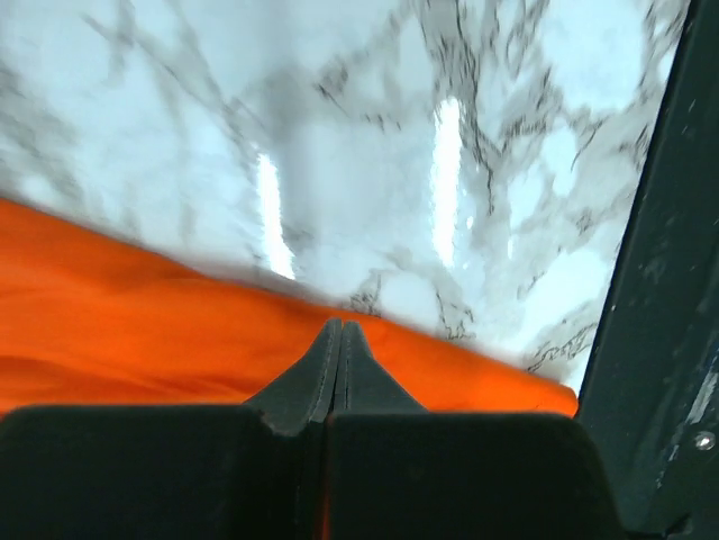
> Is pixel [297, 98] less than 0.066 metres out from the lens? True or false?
false
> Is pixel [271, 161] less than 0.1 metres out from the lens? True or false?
false
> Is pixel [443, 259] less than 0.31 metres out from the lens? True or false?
true
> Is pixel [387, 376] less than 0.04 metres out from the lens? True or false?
false
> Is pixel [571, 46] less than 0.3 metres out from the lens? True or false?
true
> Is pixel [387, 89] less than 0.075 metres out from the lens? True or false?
false
